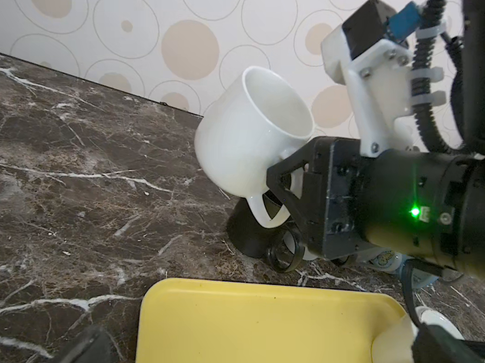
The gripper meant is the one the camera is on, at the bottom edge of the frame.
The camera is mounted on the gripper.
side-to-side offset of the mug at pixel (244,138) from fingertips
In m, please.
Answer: 0.012m left
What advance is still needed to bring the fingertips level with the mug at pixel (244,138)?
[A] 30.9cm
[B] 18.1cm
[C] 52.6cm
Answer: [B] 18.1cm
